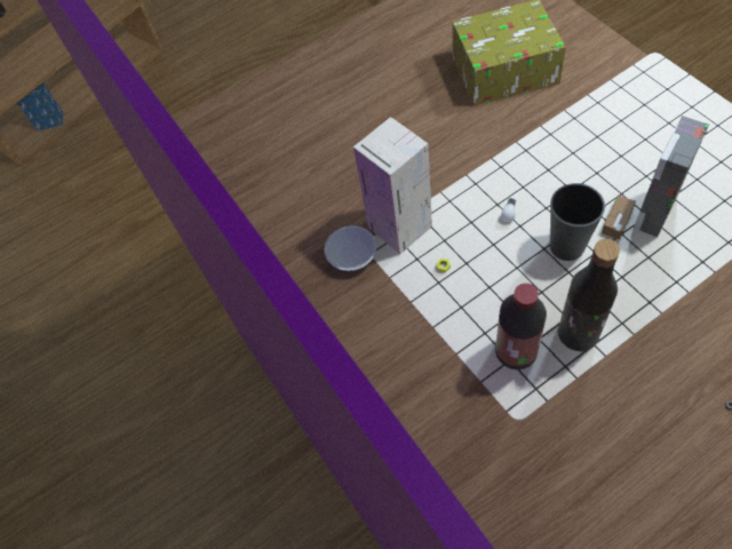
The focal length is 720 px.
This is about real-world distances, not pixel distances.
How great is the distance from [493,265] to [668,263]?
263mm

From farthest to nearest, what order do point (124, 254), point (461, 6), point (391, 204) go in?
point (124, 254) → point (461, 6) → point (391, 204)

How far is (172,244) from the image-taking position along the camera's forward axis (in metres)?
2.259

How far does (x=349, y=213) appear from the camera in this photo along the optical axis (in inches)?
47.45

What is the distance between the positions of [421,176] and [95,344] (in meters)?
1.422

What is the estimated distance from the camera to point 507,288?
110.1 cm

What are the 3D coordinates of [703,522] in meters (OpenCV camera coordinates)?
(0.427, 0.313, 0.906)

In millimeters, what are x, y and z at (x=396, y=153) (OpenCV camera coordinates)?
(42, -167, 992)

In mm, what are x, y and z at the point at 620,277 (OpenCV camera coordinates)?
(387, 4, 1090)

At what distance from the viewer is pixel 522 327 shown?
36.39 inches

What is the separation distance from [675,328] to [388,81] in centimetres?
67.4

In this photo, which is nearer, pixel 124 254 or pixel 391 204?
pixel 391 204

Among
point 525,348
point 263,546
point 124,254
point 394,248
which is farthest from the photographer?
point 124,254

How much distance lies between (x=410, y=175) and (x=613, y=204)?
348 millimetres

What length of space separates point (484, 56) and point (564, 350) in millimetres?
529

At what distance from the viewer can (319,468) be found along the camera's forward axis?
1850 mm

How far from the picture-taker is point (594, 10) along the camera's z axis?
2573 millimetres

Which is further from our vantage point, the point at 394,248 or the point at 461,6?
the point at 461,6

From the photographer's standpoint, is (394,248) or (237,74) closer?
(394,248)

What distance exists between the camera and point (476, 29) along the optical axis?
126.8 centimetres

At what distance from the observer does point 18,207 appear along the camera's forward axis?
2.404 metres

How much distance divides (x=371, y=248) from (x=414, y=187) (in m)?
0.150

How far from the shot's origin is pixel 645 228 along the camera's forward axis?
1.114 m
